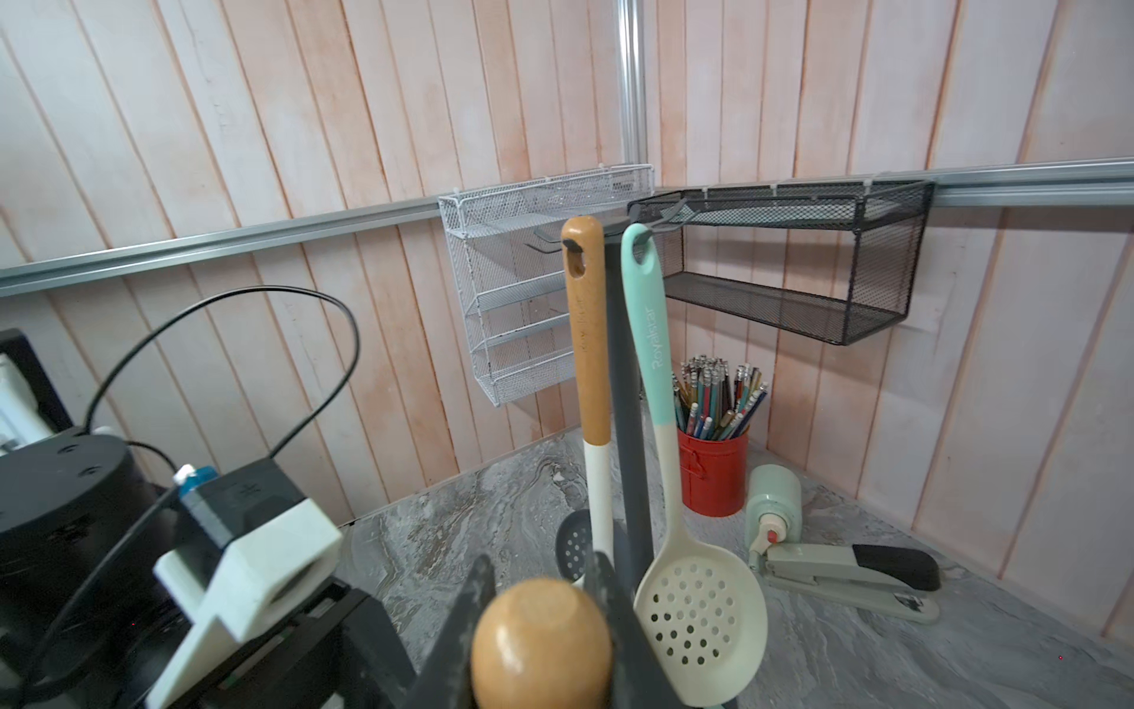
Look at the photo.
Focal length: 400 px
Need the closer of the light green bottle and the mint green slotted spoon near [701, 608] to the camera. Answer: mint green slotted spoon
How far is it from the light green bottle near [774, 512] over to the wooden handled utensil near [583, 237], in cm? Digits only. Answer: 41.5
